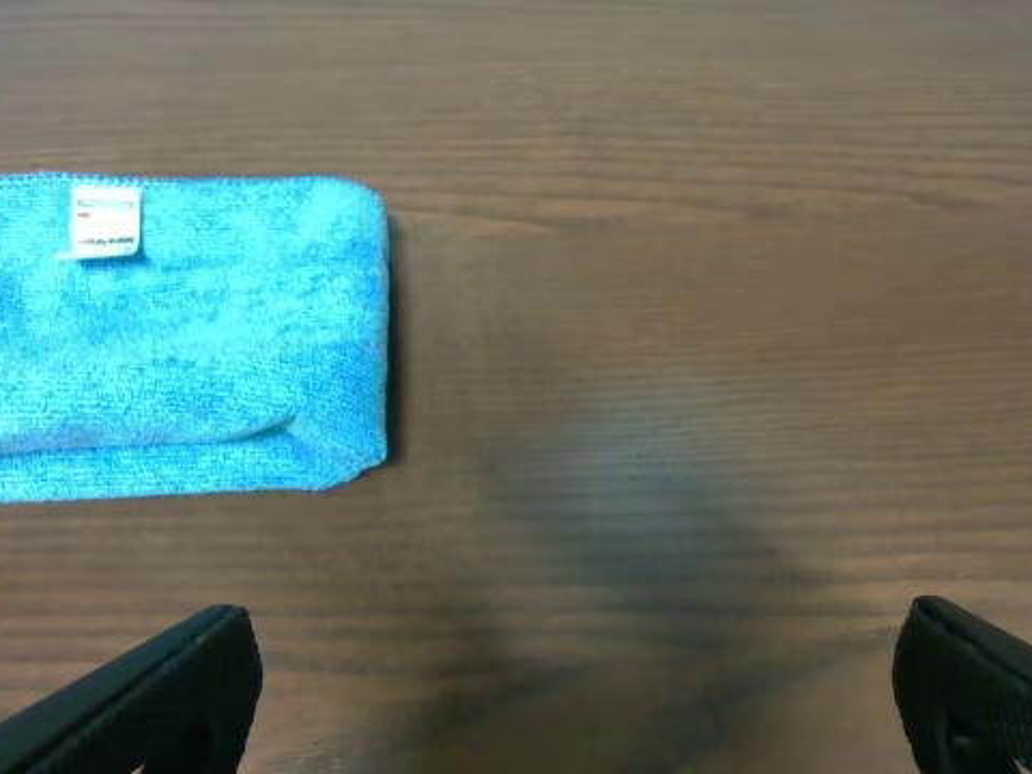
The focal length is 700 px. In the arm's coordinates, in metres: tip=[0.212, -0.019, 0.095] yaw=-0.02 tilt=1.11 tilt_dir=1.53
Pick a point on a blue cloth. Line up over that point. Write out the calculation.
Blue cloth: pixel (164, 373)
Going straight down, the gripper lands at: (546, 767)
Error right in the picture ≈ -0.118 m
Error up in the picture ≈ 0.100 m
Picture right, in the arm's axes = (cos(yaw), sin(yaw)) = (cos(-0.02), sin(-0.02)) = (1.000, -0.020)
Picture up, in the arm's axes = (-sin(yaw), cos(yaw)) = (0.020, 1.000)
Move = error right * picture right + error up * picture up = -0.118 * (1.000, -0.020) + 0.100 * (0.020, 1.000) = (-0.116, 0.102) m
Goal = tip + move = (0.212, -0.019) + (-0.116, 0.102) = (0.096, 0.083) m
Length of the move = sqrt((-0.116)^2 + 0.102^2) = 0.154 m
Already lined up (within 0.02 m)? 0.154 >= 0.02, so no
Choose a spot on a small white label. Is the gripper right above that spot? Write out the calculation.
Small white label: pixel (102, 203)
Going straight down, the gripper lands at: (546, 767)
Error right in the picture ≈ -0.161 m
Error up in the picture ≈ 0.170 m
Picture right, in the arm's axes = (cos(yaw), sin(yaw)) = (cos(-0.02), sin(-0.02)) = (1.000, -0.020)
Picture up, in the arm's axes = (-sin(yaw), cos(yaw)) = (0.020, 1.000)
Move = error right * picture right + error up * picture up = -0.161 * (1.000, -0.020) + 0.170 * (0.020, 1.000) = (-0.158, 0.173) m
Goal = tip + move = (0.212, -0.019) + (-0.158, 0.173) = (0.054, 0.154) m
Length of the move = sqrt((-0.158)^2 + 0.173^2) = 0.234 m
Lined up (within 0.02 m)? 0.234 >= 0.02, so no
